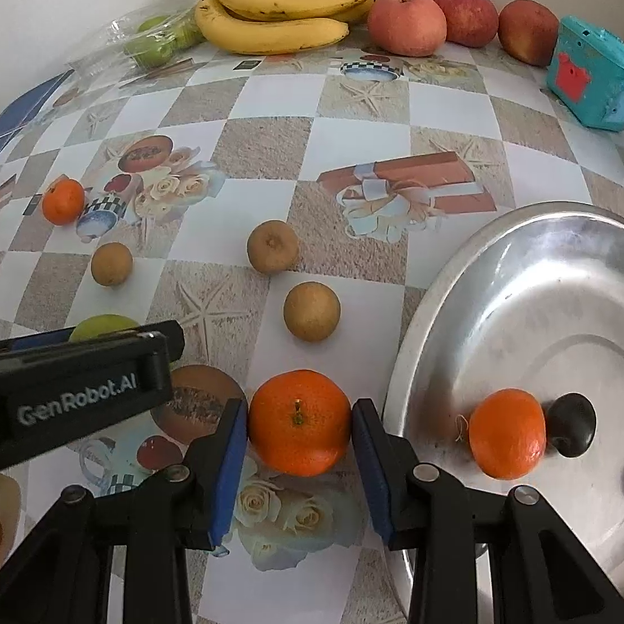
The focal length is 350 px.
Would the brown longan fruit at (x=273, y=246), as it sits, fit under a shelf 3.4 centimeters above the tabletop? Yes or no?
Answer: Yes.
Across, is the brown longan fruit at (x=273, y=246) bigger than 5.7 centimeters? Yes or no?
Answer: No.
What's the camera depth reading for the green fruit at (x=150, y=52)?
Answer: 27.6 centimeters.
